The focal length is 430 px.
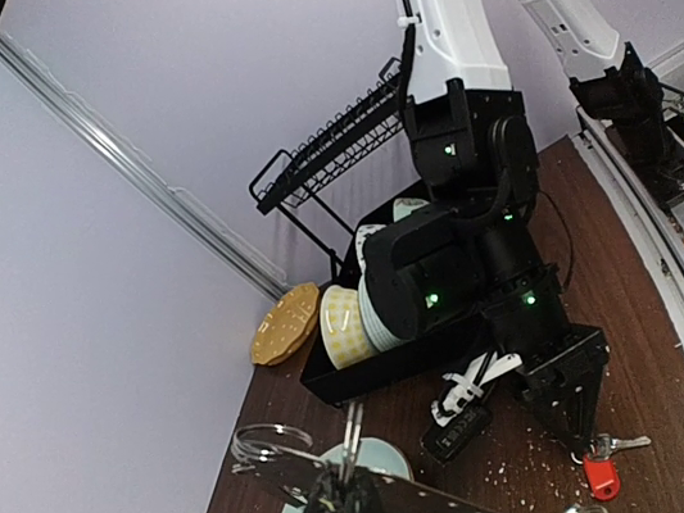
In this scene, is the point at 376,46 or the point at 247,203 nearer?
the point at 376,46

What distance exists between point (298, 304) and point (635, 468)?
705 mm

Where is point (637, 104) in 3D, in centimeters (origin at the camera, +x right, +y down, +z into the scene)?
(30.4, -15.9, 35.6)

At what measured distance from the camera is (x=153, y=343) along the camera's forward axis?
71.1cm

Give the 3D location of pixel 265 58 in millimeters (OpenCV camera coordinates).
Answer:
(-129, -333, 668)

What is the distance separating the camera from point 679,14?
1.514 feet

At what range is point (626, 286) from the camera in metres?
0.36

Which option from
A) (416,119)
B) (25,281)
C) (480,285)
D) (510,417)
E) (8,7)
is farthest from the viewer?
(8,7)

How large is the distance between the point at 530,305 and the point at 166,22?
2.370ft

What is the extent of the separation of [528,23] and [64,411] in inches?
35.26

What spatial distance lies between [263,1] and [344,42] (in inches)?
5.83

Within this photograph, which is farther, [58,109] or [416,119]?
[58,109]

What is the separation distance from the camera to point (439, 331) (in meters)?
0.42

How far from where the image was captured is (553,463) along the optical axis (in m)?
0.30

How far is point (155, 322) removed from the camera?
0.73 meters

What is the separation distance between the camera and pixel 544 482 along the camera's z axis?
29.5cm

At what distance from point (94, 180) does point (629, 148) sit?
2.977ft

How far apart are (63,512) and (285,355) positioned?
0.47 meters

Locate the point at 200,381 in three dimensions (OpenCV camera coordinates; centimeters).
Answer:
(-26.0, 22.9, 74.4)

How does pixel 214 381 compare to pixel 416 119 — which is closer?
pixel 416 119

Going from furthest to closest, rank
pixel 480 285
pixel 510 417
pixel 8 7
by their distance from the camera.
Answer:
pixel 8 7, pixel 510 417, pixel 480 285

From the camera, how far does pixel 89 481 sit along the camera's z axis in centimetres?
50.4

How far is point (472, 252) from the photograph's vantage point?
0.886ft
